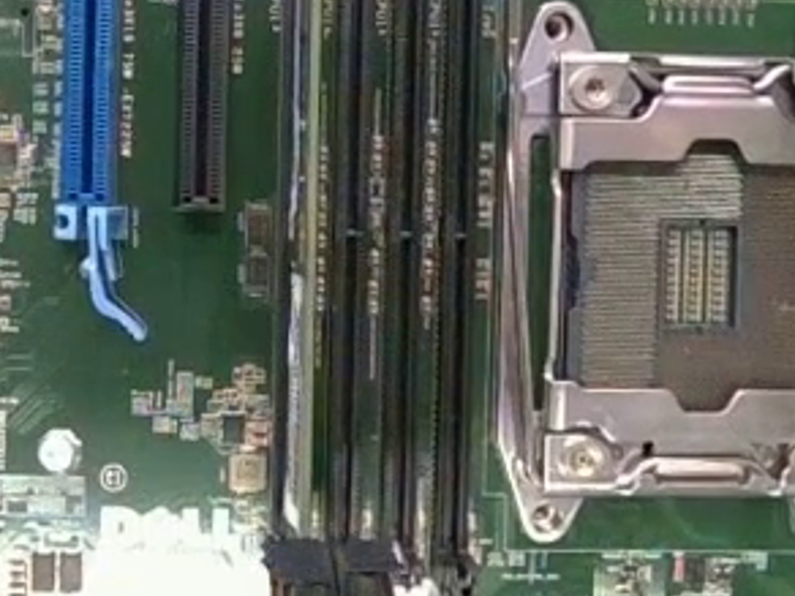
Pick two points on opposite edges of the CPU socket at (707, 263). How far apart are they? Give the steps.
Actual span ≈ 8.3 cm
Endpoints: (705, 492), (709, 57)
Span in the image = √((709 − 705)² + (492 − 57)²) = 435 px
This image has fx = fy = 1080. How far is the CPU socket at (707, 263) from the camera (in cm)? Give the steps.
Distance = focal length × actual span ÷ span in the image = 1080 × 8.3 ÷ 435 = 20.6 cm
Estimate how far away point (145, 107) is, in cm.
20.3
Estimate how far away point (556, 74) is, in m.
0.204
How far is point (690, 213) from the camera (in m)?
0.205
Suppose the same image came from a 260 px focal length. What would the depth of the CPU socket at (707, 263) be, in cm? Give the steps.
Distance = focal length × actual span ÷ span in the image = 260 × 8.3 ÷ 435 = 5.0 cm
